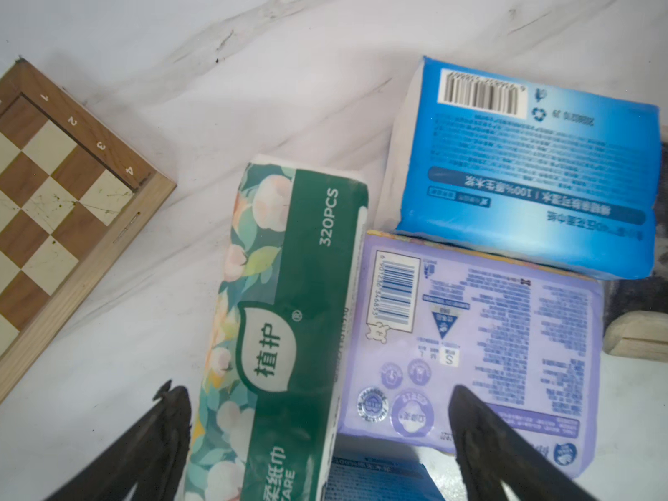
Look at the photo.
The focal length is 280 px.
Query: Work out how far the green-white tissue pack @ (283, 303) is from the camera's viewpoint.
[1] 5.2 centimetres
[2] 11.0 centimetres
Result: 2
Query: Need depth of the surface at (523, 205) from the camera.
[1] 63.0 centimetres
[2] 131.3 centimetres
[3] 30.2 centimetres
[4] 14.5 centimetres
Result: 4
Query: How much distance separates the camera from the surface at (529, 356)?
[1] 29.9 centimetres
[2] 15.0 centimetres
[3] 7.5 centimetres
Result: 2
